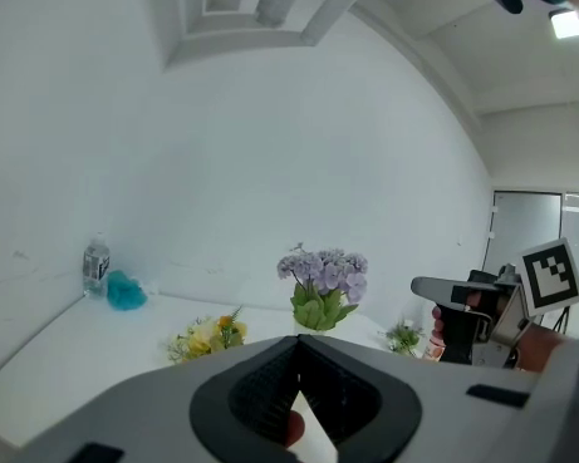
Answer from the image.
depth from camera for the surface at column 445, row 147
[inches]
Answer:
Approx. 46.3 in
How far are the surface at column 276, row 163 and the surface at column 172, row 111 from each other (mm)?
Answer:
Approx. 439 mm
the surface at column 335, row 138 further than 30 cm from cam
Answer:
Yes
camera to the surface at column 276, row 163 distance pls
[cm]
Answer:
Approx. 72.3 cm
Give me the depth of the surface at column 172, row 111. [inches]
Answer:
Approx. 22.1 in
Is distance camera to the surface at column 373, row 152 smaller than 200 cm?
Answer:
Yes
